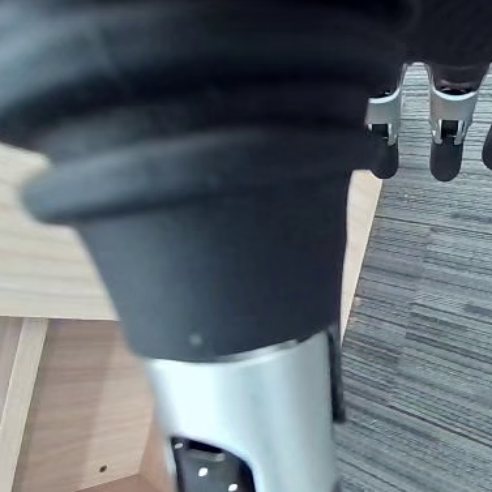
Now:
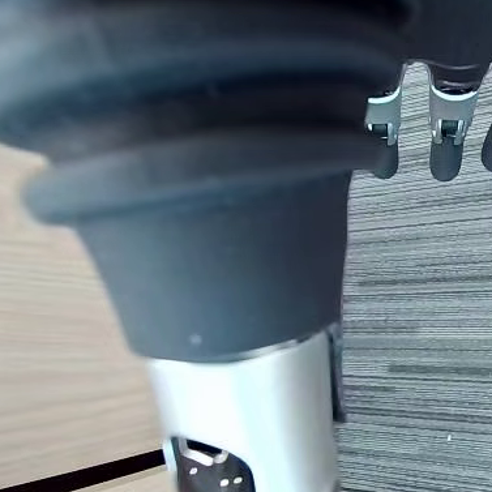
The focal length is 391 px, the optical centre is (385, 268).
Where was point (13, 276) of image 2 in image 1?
hidden
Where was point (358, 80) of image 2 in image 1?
on the gripper
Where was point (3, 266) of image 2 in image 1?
hidden
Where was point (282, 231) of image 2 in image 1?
on the gripper
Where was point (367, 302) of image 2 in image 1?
[456, 235]
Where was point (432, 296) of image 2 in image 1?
out of view
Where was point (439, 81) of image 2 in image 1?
on the gripper
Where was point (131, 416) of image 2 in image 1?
hidden
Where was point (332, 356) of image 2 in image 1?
on the gripper
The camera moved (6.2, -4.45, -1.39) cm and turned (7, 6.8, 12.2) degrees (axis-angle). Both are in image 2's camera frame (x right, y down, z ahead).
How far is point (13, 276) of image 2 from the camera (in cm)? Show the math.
Match in image 1: hidden, so can't triangulate
Depth by eye: about 33.2 cm
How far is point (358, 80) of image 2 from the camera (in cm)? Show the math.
Match in image 1: it moves with the camera, so can't triangulate
Depth by eye: about 6.1 cm
